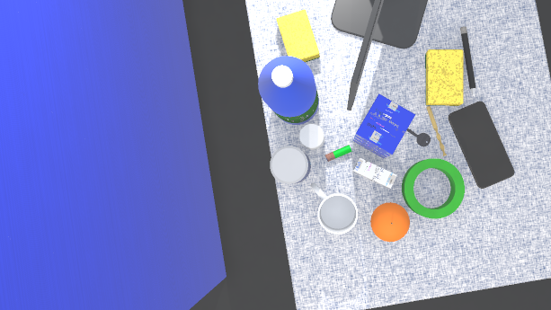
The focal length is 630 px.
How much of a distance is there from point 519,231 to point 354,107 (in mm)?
388

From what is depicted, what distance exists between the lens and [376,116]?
99.7 cm

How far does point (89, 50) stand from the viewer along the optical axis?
122.9cm

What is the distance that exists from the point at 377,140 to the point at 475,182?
28.8 cm

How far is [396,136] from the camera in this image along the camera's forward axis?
99.3 cm

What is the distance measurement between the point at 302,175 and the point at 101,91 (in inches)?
17.66

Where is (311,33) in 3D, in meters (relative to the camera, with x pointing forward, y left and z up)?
(1.173, -0.067, 0.226)

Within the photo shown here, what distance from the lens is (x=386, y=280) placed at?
1.18 m

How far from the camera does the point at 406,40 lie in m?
1.19

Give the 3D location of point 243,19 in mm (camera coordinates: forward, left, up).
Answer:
(2185, 111, 467)

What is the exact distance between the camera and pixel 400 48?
3.909 feet

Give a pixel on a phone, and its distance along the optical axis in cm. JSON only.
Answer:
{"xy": [481, 145], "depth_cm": 116.6}

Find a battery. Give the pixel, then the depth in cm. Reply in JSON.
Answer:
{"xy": [338, 153], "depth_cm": 118.6}

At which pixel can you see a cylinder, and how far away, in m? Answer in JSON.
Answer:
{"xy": [312, 137], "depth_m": 1.132}

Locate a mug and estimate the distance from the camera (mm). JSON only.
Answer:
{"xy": [336, 211], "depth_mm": 1193}

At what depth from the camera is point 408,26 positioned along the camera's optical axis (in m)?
1.19

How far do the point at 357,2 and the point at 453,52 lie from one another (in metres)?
0.21

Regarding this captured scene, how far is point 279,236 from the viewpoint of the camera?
2.15m
